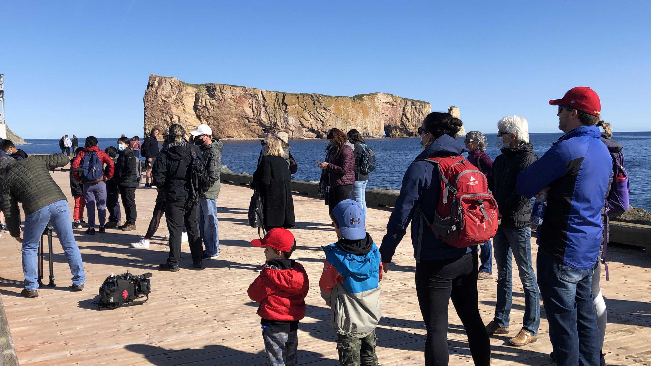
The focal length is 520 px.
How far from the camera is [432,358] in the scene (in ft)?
10.1

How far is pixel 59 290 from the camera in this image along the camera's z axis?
624cm

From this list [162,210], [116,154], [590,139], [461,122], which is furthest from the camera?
[116,154]

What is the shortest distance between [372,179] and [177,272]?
37.5m

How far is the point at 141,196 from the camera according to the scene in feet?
50.9

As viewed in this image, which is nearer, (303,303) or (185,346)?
(303,303)

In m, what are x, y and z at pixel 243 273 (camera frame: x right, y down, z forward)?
(-1.07, 1.18, 6.91)

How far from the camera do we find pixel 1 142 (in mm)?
8134

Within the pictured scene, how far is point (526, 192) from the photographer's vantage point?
2.98 m

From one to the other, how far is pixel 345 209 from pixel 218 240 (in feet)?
17.6

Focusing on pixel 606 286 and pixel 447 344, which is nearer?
pixel 447 344

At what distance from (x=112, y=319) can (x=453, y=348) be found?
3.27m

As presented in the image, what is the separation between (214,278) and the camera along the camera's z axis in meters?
6.65

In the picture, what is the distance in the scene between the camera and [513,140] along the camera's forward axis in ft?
13.9

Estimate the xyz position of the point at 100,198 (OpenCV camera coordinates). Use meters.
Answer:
(-4.24, 0.30, 9.98)

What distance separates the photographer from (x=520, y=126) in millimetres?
4244

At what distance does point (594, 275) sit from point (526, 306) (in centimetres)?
99

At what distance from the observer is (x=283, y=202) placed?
20.7 feet

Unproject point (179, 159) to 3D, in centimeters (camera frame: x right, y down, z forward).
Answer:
(-197, -32, 710)

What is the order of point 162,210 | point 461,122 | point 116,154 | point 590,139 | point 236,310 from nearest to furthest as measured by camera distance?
point 590,139
point 461,122
point 236,310
point 162,210
point 116,154

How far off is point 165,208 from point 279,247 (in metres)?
4.23

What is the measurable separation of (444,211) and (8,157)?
6075mm

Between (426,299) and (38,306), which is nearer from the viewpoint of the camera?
(426,299)
